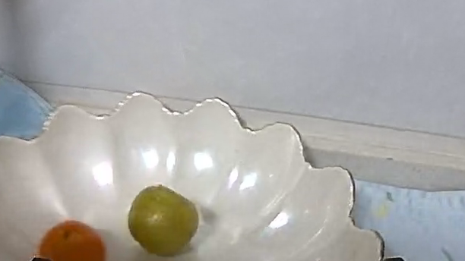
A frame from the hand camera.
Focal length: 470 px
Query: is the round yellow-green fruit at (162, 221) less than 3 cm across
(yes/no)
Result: No.
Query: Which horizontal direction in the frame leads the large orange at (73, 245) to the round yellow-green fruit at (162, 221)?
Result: Right.
